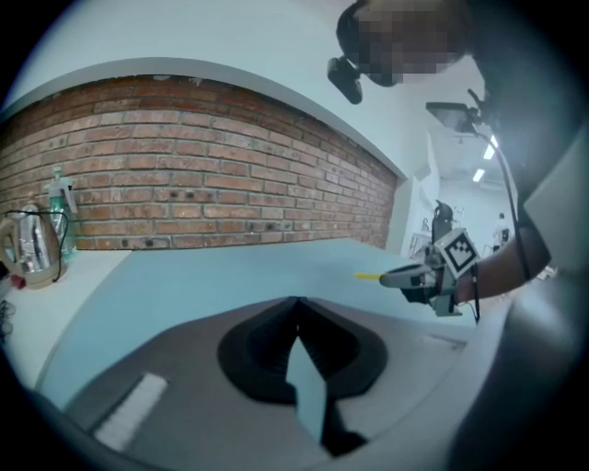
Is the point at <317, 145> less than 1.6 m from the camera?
yes
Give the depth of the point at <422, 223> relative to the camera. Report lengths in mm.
It's 2884 mm away.
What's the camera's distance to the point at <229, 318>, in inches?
Its depth is about 2.7 in.
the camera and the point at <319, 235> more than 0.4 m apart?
yes
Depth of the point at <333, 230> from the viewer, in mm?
884 mm.
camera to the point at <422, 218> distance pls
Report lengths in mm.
I'd say 2805 mm.
